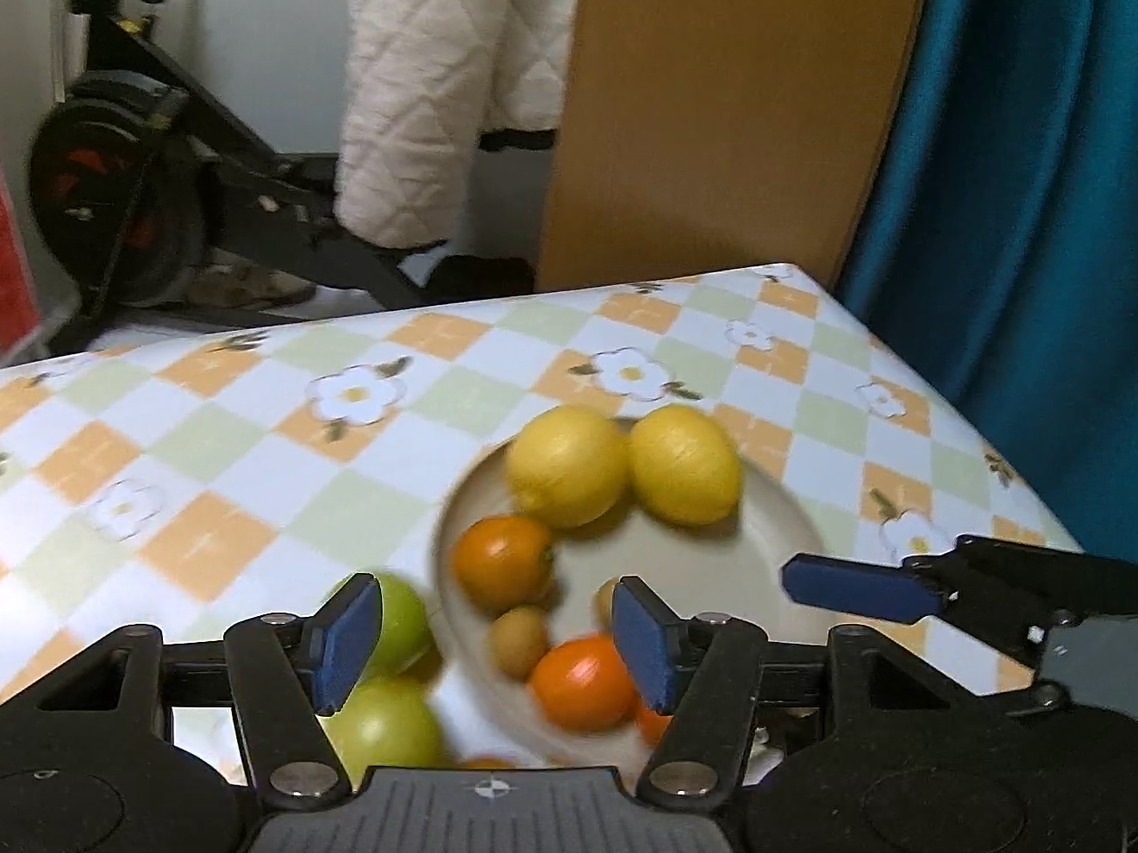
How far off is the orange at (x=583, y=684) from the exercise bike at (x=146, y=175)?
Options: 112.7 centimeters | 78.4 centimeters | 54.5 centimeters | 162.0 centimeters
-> 112.7 centimeters
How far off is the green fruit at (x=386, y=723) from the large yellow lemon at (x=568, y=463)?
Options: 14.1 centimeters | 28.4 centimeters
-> 14.1 centimeters
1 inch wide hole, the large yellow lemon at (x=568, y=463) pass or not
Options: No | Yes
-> No
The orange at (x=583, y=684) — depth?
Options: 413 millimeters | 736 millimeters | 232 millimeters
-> 232 millimeters
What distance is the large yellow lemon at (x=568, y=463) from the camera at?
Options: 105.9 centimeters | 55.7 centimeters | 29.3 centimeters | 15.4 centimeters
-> 29.3 centimeters
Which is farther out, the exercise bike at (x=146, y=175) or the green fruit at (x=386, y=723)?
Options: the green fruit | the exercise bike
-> the exercise bike
